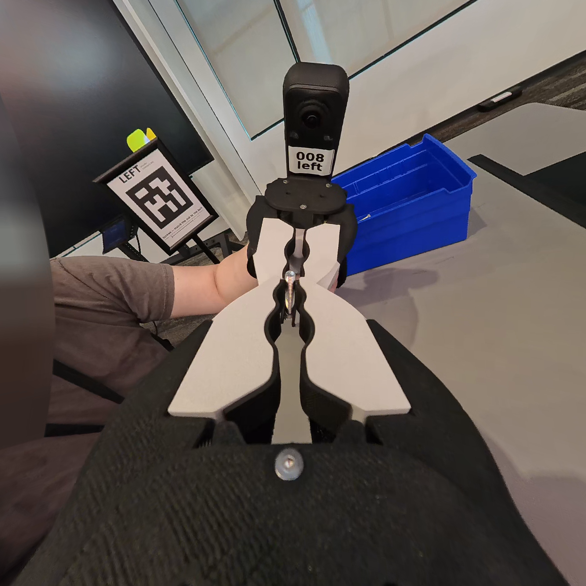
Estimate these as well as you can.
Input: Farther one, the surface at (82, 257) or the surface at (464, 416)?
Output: the surface at (82, 257)
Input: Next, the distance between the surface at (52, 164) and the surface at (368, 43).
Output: 2.556 m
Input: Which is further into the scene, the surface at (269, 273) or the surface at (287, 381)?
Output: the surface at (287, 381)
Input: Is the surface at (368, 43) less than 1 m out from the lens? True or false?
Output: false
